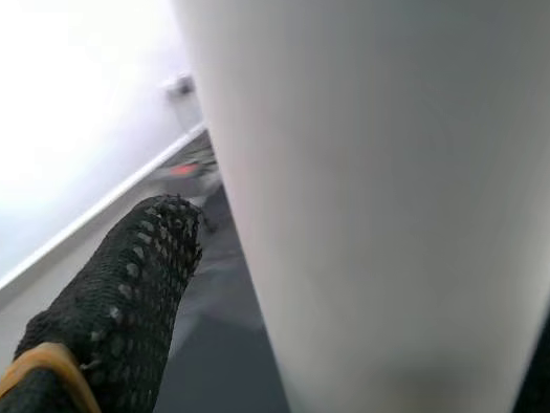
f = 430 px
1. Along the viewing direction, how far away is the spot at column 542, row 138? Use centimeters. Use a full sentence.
Along the camera's viewing axis, the spot at column 542, row 138 is 4.2 centimeters out.
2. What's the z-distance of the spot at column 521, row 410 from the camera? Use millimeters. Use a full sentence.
Relative to the camera, the spot at column 521, row 410 sits at a depth of 66 millimeters.
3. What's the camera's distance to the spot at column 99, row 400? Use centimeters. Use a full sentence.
The spot at column 99, row 400 sits 6.3 centimeters from the camera.
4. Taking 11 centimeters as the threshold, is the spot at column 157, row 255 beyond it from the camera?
no
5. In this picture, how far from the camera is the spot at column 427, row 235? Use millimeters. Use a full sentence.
From the lens, the spot at column 427, row 235 is about 46 millimeters away.
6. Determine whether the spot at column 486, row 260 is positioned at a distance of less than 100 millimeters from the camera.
yes
